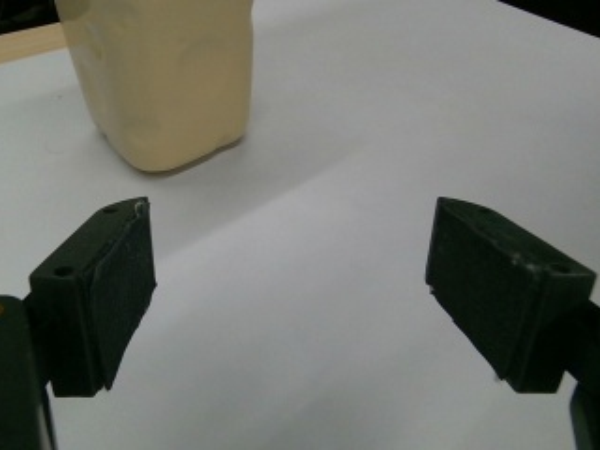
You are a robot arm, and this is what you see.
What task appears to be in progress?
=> The gripper, which is open and empty, may be about to grasp the object on the white surface, although the exact task is not clear.
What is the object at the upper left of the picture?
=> It is a cream-coloured container-like object with a dented surface, only partly in view.
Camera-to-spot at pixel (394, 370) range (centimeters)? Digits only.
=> 17.8
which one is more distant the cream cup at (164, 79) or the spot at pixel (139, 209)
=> cream cup at (164, 79)
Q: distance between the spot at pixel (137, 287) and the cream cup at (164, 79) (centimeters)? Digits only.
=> 13.3
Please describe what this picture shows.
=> The picture shows two dark gripper fingers held open above a white surface, with the lower part of a cream-coloured container visible beyond them.
